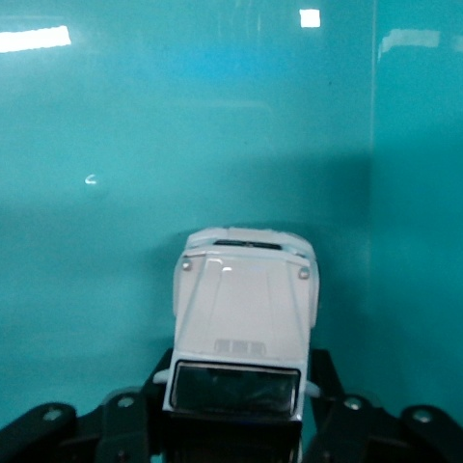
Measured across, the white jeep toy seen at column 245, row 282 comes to 1.8 in.
